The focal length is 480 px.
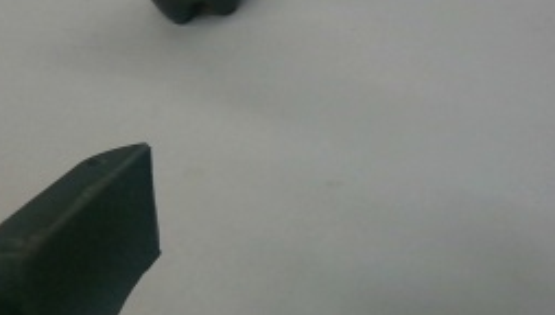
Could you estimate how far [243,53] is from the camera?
0.806 ft

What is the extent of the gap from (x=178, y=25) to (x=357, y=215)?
16.3 centimetres

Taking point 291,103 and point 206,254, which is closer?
point 206,254

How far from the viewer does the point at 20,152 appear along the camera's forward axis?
0.24m

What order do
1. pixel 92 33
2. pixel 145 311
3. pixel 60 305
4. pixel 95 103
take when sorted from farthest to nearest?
pixel 92 33
pixel 95 103
pixel 145 311
pixel 60 305

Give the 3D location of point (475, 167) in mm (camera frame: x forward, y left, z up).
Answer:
(174, -75, -4)

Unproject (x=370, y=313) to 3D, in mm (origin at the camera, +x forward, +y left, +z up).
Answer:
(152, -30, -50)

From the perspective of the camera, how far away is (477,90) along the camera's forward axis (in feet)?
0.64

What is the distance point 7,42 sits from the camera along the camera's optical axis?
30.0cm

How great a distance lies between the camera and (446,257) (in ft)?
0.51

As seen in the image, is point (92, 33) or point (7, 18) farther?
point (7, 18)

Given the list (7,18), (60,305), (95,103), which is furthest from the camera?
(7,18)

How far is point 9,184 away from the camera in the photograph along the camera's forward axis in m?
0.23

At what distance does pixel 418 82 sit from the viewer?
0.21 m

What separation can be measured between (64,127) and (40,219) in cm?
18.4

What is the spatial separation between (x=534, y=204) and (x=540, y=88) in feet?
0.19

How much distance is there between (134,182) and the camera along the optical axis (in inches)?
3.41

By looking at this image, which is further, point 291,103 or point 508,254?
point 291,103

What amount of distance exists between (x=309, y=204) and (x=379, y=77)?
0.07m

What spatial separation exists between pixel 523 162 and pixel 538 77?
0.156 feet

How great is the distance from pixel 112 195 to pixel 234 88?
0.510 feet

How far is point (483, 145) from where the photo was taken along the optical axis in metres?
0.18

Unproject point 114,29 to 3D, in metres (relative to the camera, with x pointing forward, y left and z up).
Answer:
(0.285, 0.094, 0.075)
